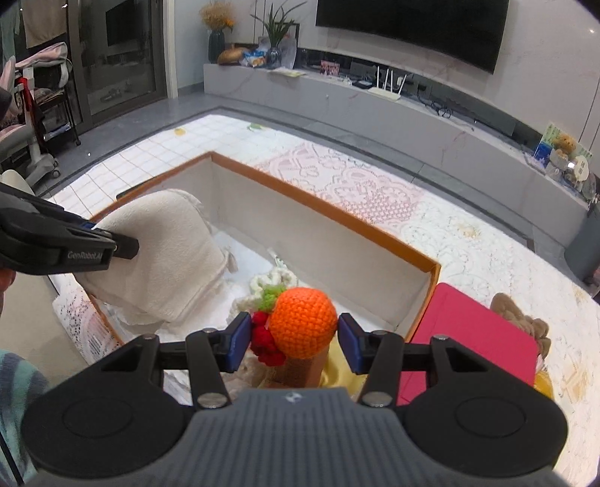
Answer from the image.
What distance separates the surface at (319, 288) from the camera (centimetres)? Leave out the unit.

33

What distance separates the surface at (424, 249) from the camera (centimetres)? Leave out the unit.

40

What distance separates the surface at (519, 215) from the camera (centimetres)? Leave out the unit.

126

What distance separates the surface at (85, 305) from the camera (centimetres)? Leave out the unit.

28

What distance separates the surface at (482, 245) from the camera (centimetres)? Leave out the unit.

42

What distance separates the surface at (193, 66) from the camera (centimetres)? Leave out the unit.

195

